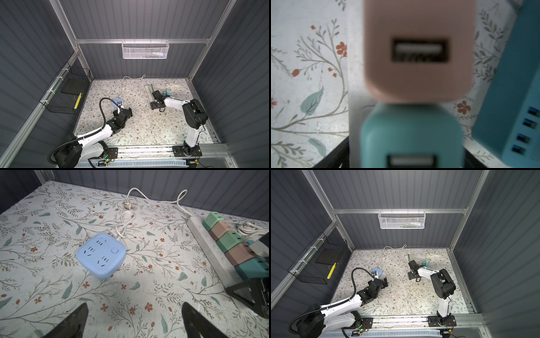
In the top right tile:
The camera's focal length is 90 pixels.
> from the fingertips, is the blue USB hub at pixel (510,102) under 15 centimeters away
Yes
